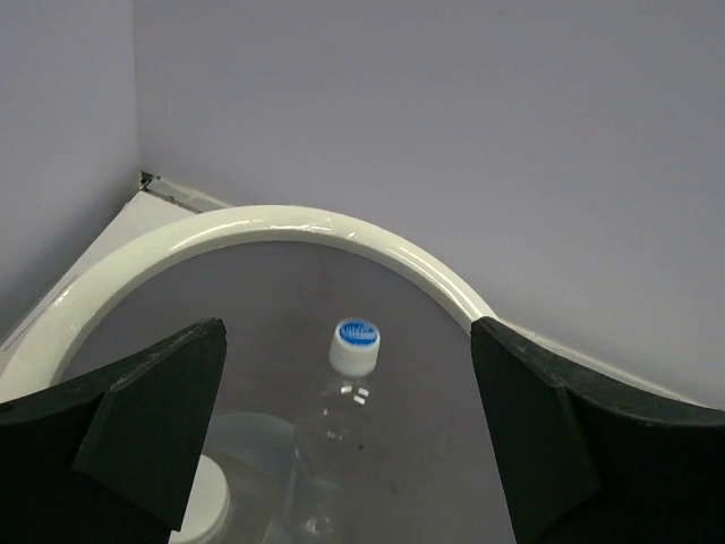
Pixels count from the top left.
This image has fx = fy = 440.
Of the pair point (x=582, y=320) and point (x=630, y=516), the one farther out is point (x=582, y=320).
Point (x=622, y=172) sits 46.7 centimeters from the camera.
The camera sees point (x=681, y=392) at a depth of 70.0 centimeters.
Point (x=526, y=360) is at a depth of 10.2 centimeters.
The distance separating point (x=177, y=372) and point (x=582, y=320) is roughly 63.5 centimeters.
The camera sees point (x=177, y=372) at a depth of 11.4 centimeters.
